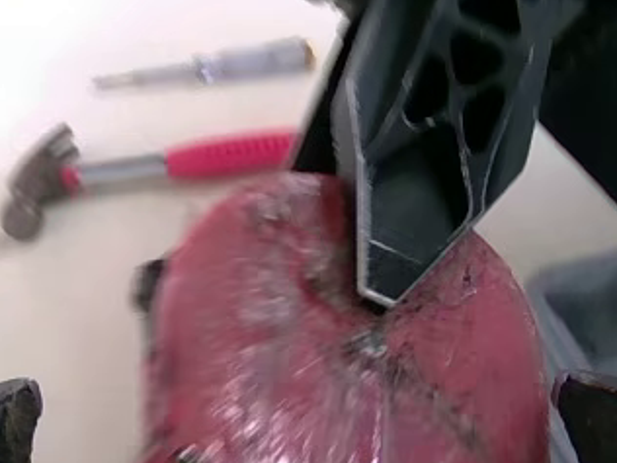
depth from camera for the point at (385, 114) approximately 10.5 centimeters
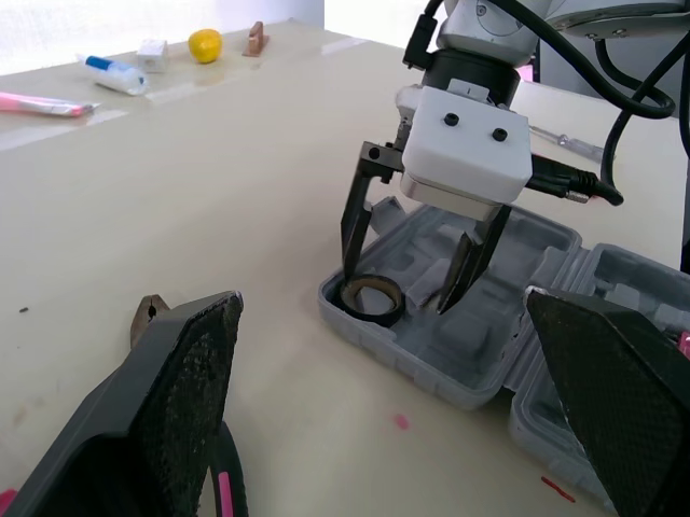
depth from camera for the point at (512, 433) approximately 20.4 centimeters
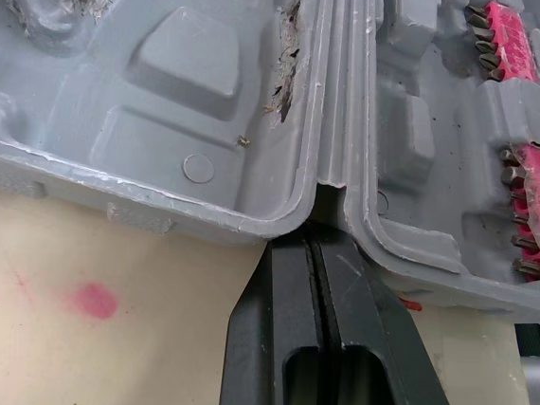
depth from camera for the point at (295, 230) approximately 8.4 centimeters
